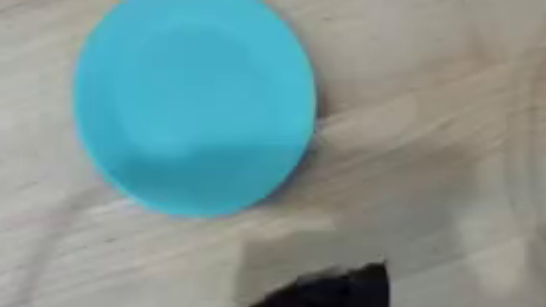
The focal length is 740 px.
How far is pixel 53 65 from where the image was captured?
1.262ft

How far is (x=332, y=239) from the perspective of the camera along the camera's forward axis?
0.376m

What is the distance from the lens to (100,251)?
0.376m

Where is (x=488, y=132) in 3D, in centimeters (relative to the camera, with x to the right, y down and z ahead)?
(11.3, -1.2, 38.0)

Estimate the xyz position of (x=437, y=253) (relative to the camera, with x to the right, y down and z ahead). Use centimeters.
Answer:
(8.6, 5.2, 37.4)

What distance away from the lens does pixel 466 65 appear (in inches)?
15.09

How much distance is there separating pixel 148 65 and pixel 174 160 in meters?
0.048

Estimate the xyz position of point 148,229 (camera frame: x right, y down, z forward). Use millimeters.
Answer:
(-60, 38, 377)

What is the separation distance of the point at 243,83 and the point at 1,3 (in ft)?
0.395

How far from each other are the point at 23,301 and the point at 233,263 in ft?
0.332

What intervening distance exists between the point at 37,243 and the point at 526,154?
9.88 inches

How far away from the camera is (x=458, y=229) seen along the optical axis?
0.375 m

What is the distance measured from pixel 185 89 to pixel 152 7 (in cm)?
4.2

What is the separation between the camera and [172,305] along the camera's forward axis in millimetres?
373

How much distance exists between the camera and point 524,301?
371 millimetres

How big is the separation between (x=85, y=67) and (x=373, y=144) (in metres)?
0.144

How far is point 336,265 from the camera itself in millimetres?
374

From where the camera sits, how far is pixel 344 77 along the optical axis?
15.08 inches
